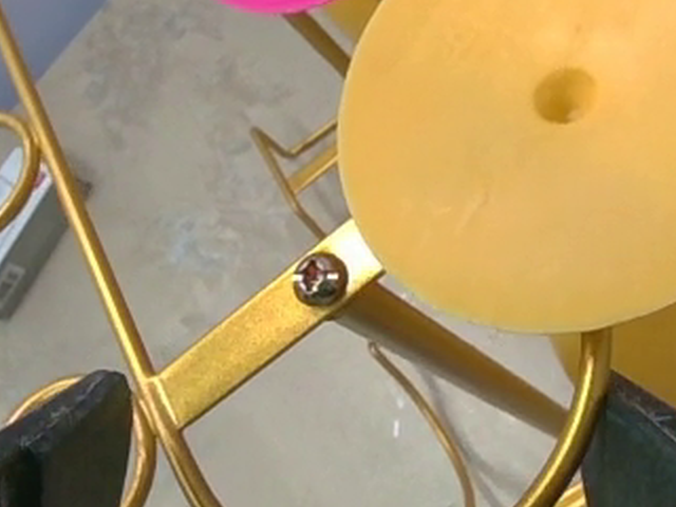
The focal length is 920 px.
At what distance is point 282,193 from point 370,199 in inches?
18.02

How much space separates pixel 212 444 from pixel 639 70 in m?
0.464

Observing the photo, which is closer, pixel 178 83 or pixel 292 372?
pixel 292 372

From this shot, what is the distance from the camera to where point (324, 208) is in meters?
0.568

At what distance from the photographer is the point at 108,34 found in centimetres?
70.8

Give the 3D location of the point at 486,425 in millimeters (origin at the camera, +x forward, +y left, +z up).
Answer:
(475, -78, -90)

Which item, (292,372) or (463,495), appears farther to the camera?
(292,372)

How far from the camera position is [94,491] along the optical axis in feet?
0.418

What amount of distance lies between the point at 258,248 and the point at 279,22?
16.4 cm

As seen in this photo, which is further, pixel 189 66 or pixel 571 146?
pixel 189 66

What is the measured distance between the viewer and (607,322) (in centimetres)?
11.1

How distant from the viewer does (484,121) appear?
12.6 centimetres

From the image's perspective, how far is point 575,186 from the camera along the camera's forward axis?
0.118 meters

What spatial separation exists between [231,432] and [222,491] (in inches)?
1.36

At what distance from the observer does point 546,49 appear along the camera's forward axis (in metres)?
0.125

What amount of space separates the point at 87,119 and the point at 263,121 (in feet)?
0.514

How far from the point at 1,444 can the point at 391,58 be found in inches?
2.95

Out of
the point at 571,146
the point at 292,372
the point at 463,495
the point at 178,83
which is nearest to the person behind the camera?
the point at 571,146

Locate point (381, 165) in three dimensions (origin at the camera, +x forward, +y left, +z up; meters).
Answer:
(0.131, -0.006, 0.012)

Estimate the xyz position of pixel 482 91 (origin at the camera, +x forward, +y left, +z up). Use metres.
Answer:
(0.127, -0.020, 0.022)

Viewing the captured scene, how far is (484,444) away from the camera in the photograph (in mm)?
473

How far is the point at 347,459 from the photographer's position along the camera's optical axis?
50.4cm

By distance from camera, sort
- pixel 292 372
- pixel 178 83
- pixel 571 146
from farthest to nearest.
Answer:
pixel 178 83
pixel 292 372
pixel 571 146
